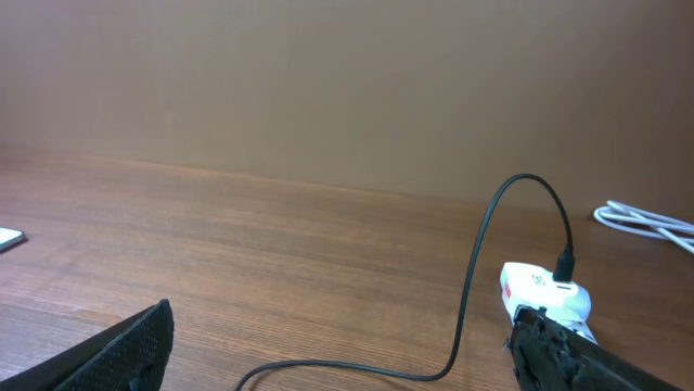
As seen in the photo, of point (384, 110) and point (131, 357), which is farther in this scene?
point (384, 110)

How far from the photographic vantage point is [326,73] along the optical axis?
0.569 metres

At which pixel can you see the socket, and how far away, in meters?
(542, 290), 0.317 meters

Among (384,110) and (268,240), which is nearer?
(268,240)

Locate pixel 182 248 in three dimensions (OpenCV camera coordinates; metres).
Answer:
(-0.203, 0.067, 0.441)

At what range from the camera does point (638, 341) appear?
34.3 cm

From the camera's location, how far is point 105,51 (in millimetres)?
621

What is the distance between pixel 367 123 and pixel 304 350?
38.8cm

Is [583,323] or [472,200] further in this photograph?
[472,200]

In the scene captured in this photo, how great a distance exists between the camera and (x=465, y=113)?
1.827 feet

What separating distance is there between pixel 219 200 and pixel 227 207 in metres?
0.031

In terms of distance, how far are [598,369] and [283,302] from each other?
32.9 centimetres

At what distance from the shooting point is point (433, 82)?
0.546 m

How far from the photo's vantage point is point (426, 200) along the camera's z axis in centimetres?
60.9

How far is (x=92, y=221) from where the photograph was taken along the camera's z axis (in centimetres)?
48.6

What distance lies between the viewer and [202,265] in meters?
0.411

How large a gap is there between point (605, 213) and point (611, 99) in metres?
0.181

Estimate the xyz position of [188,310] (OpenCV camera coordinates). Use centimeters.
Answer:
(-15.4, 11.4, 34.6)
